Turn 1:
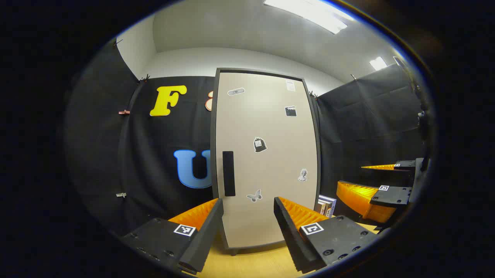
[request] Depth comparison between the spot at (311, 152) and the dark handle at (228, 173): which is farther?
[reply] The spot at (311, 152).
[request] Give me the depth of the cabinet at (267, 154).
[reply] 14.3 inches.
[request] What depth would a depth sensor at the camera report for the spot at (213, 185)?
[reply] 13.1 inches.
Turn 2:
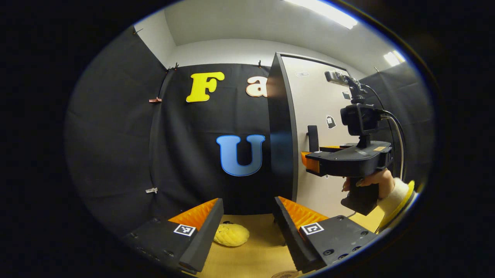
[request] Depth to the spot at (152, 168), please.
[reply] 24.9 inches.
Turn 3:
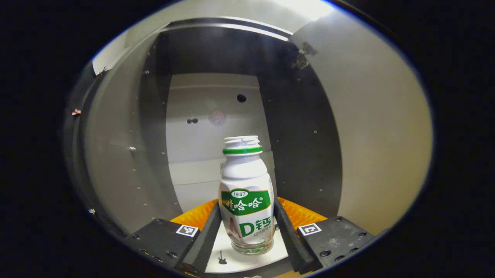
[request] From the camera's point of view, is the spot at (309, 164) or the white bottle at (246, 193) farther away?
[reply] The spot at (309, 164).
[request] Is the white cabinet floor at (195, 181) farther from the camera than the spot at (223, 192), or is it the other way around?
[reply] The white cabinet floor at (195, 181).
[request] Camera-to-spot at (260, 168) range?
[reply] 4.2 inches.
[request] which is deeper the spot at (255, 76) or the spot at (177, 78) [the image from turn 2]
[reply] The spot at (255, 76).
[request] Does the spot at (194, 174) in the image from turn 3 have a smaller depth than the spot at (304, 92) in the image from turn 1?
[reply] Yep.
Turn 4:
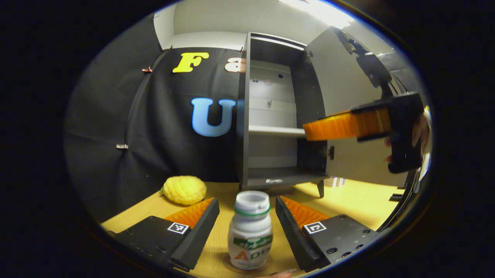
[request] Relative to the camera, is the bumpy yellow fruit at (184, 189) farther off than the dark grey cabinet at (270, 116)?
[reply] Nope.
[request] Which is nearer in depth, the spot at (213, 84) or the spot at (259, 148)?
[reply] The spot at (259, 148).
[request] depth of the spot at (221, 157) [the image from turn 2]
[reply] 31.8 inches.
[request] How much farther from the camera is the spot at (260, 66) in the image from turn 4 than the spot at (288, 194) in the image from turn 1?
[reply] 15.1 inches.
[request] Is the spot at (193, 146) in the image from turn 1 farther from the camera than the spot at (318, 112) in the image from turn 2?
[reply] Yep.
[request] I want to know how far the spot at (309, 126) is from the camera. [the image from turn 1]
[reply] 15.6 inches.
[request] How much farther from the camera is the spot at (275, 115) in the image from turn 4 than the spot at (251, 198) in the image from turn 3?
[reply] 25.5 inches.
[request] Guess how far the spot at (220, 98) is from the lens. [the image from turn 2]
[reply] 32.7 inches.
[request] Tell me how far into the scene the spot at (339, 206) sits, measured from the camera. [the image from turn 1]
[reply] 22.3 inches.
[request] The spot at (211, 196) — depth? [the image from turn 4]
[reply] 21.0 inches.
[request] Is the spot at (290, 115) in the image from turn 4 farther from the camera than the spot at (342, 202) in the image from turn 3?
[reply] Yep.
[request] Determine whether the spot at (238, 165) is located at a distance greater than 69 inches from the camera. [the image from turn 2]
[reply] Nope.
